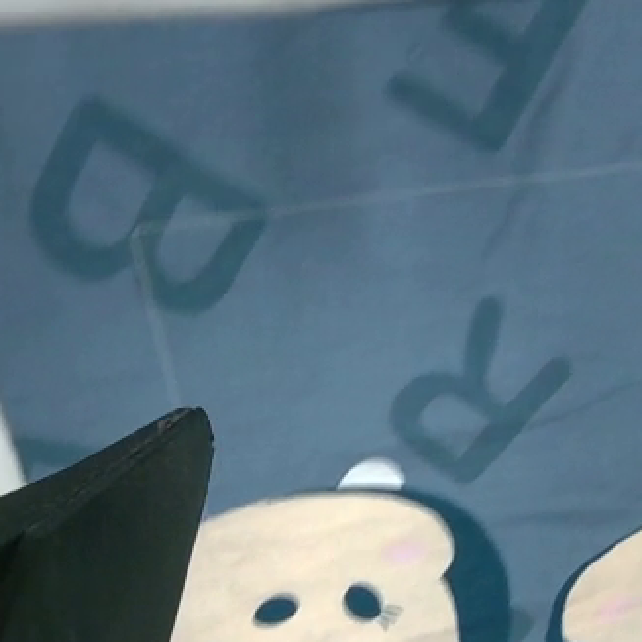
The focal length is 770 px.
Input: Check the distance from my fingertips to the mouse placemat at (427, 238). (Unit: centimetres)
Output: 8.9 cm.
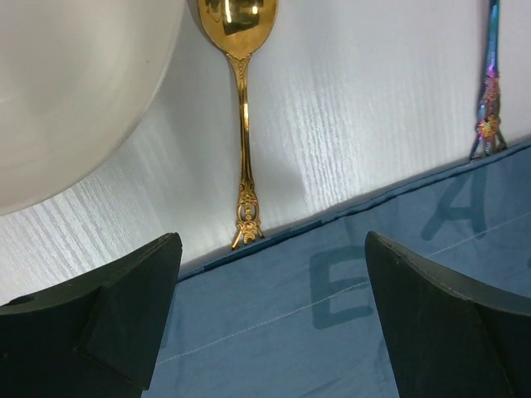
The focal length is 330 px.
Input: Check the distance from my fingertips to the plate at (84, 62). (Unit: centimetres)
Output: 11.2 cm.
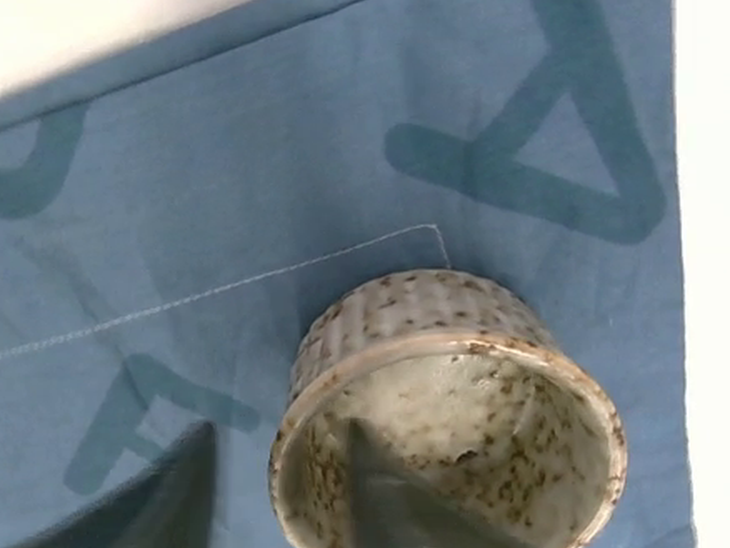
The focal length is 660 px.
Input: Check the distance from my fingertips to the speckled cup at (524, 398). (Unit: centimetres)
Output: 6.2 cm.
